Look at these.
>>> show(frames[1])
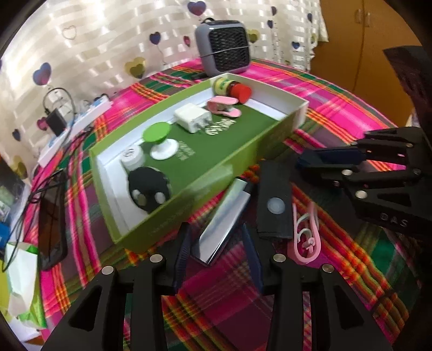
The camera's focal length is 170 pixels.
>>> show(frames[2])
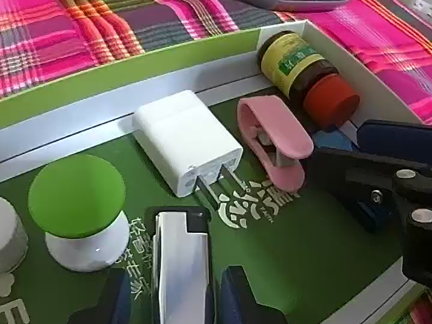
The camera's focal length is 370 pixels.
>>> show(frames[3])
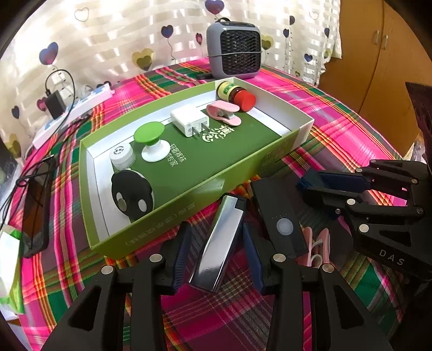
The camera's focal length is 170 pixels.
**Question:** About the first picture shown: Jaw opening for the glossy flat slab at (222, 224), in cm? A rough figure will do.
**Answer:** ~2cm.

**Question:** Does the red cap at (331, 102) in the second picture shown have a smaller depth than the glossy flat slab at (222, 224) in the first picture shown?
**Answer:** No.

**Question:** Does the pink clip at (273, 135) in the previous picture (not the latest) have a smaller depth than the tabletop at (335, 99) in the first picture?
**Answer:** Yes.

